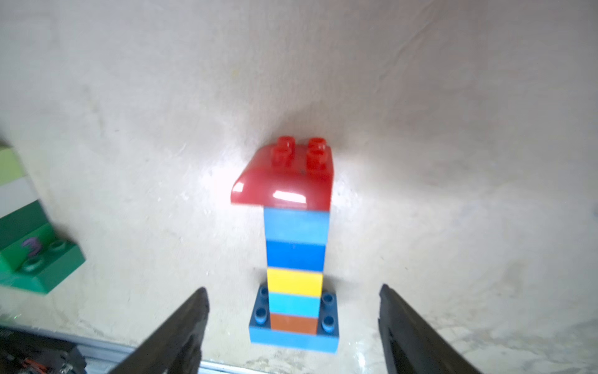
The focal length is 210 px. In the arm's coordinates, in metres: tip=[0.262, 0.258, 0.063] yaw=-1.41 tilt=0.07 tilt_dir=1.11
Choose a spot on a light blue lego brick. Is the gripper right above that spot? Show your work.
Light blue lego brick: pixel (289, 226)
Where the gripper would land: (299, 266)
Error right in the image ≈ -0.005 m
Error up in the image ≈ 0.025 m
Image right, in the arm's axes = (cos(yaw), sin(yaw)) = (cos(-1.41), sin(-1.41)) = (0.160, -0.987)
Image up, in the arm's axes = (-sin(yaw), cos(yaw)) = (0.987, 0.160)
Move = error right × image right + error up × image up = -0.005 × (0.160, -0.987) + 0.025 × (0.987, 0.160) = (0.024, 0.009) m
Target = tip + move = (0.262, 0.258) + (0.024, 0.009) = (0.286, 0.267) m
Length of the move = √(0.024² + 0.009²) = 0.026 m
Lined up (within 0.02 m)? 0.026 ≥ 0.02, so no
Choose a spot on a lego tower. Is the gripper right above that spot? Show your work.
Lego tower: pixel (285, 179)
Where the gripper would land: (299, 266)
Error right in the image ≈ -0.007 m
Error up in the image ≈ 0.050 m
Image right, in the arm's axes = (cos(yaw), sin(yaw)) = (cos(-1.41), sin(-1.41)) = (0.160, -0.987)
Image up, in the arm's axes = (-sin(yaw), cos(yaw)) = (0.987, 0.160)
Move = error right × image right + error up × image up = -0.007 × (0.160, -0.987) + 0.050 × (0.987, 0.160) = (0.048, 0.015) m
Target = tip + move = (0.262, 0.258) + (0.048, 0.015) = (0.310, 0.273) m
Length of the move = √(0.048² + 0.015²) = 0.050 m
Lined up (within 0.02 m)? 0.050 ≥ 0.02, so no
